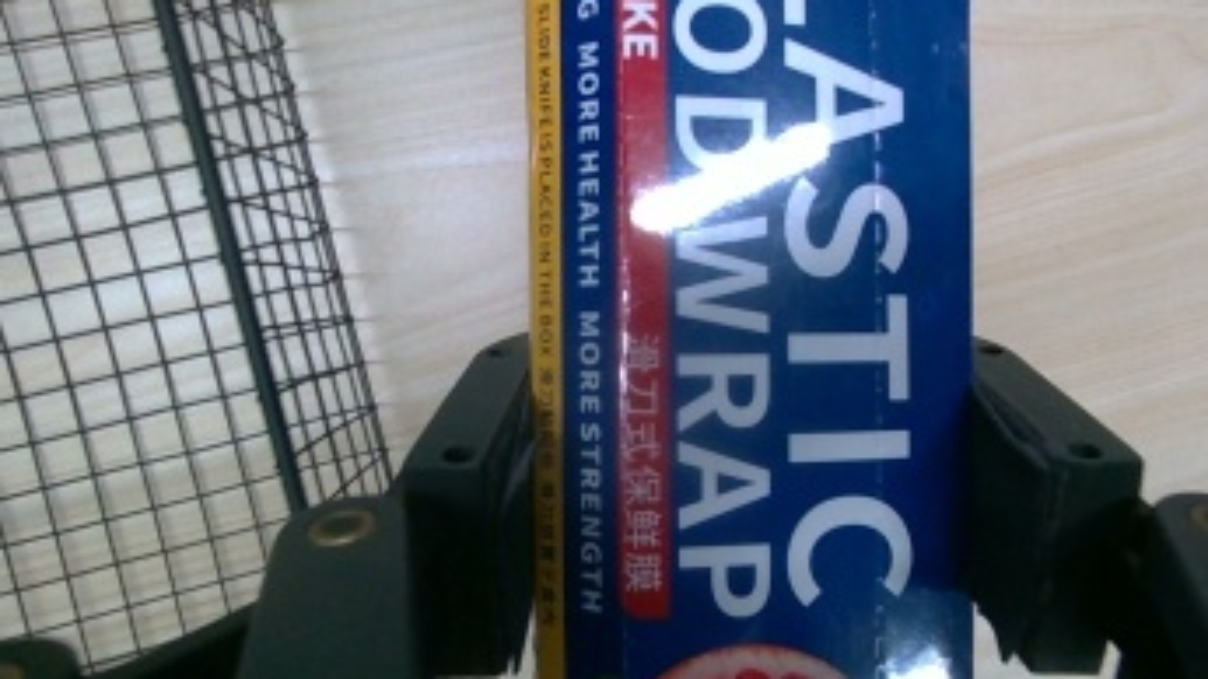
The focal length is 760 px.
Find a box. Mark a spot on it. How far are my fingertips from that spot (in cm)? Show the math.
Where the fingertips would meet: at (734, 383), depth ≈ 11.2 cm
Box: at (751, 47), depth ≈ 7.1 cm
Forward = object depth − fingertip depth = 7.1 − 11.2 = -4.1 cm
Right of the fingertips ≈ -0.2 cm
Down from the fingertips ≈ -3.4 cm
Straight-line distance = √(forward² + right² + down²) = √((-4.1)² + (-0.2)² + (-3.4)²) = 5.3 cm
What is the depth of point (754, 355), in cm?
7.0
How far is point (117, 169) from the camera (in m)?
0.20
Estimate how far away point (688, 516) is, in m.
0.07
